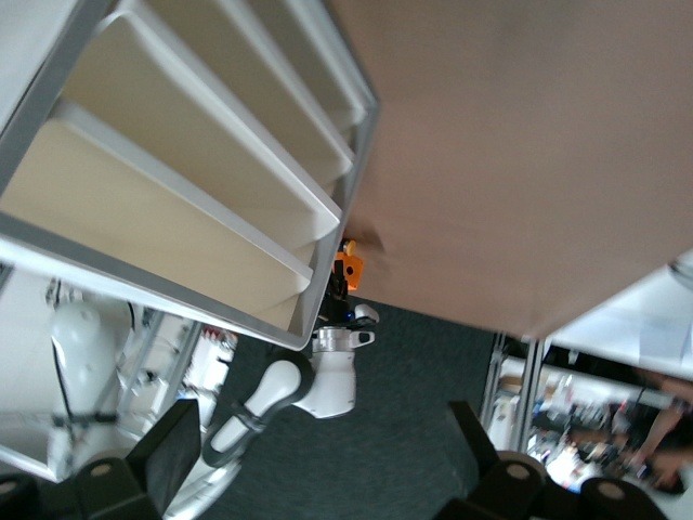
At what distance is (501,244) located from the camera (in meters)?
0.745

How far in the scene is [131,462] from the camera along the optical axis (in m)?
0.116

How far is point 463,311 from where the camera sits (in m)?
1.300

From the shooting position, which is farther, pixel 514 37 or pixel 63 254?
pixel 514 37

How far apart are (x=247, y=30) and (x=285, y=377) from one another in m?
0.613

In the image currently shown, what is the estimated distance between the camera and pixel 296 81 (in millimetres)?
354

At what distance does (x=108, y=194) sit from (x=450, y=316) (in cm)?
128.7

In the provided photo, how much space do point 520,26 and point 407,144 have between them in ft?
0.705

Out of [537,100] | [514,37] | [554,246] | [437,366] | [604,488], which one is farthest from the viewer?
[437,366]

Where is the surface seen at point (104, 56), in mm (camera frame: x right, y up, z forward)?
(-136, 115, 230)

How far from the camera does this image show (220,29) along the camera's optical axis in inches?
11.67

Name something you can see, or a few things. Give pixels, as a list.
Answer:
- stacked drawer fronts (162, 228)

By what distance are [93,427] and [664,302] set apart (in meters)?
1.125

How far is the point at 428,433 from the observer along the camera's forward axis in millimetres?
1886

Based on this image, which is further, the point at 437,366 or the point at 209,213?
the point at 437,366

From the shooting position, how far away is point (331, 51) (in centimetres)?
40.0

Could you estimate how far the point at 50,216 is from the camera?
0.717ft

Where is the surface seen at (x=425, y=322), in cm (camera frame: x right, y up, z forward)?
(36.1, -27.7, 202.1)
